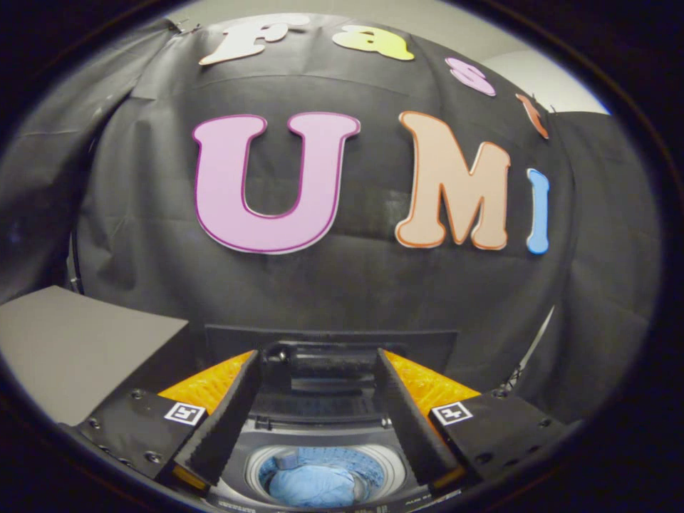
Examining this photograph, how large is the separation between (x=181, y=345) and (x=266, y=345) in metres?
0.106

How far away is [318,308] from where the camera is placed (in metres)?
0.397

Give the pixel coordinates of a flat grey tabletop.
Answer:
(78,349)

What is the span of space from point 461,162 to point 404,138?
0.131 m

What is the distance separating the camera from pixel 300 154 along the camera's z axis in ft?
1.148

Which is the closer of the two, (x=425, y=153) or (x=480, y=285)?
(x=425, y=153)

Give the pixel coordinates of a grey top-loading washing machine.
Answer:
(320,445)

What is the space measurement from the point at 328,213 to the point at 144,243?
351 millimetres

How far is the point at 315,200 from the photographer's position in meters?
0.363

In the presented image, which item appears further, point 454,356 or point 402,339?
point 454,356

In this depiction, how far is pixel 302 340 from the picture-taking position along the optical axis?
0.765 ft

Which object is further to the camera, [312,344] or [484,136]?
[484,136]

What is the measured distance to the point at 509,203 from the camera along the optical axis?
441 mm

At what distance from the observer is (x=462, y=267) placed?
0.435 m

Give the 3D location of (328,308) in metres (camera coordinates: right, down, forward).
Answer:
(-0.024, 0.104, 0.400)

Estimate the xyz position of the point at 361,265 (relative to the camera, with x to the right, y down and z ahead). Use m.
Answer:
(0.033, 0.017, 0.395)

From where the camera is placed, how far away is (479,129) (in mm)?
395

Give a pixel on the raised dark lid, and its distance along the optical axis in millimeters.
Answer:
(330, 342), 238 millimeters

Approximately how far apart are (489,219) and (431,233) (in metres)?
0.167

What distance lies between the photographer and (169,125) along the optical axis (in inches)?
11.27
